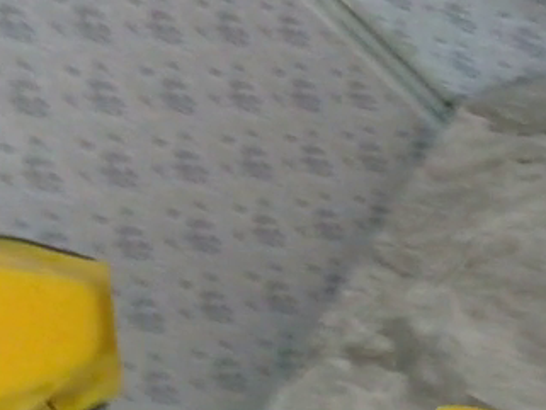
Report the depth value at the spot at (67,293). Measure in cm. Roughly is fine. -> 11 cm.
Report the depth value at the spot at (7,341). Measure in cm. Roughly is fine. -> 11 cm.
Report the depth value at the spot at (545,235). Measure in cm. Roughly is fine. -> 57 cm.
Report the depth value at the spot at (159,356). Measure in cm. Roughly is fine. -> 77 cm.
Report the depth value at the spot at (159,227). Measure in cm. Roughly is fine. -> 78 cm.
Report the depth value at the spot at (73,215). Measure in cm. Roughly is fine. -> 74 cm.
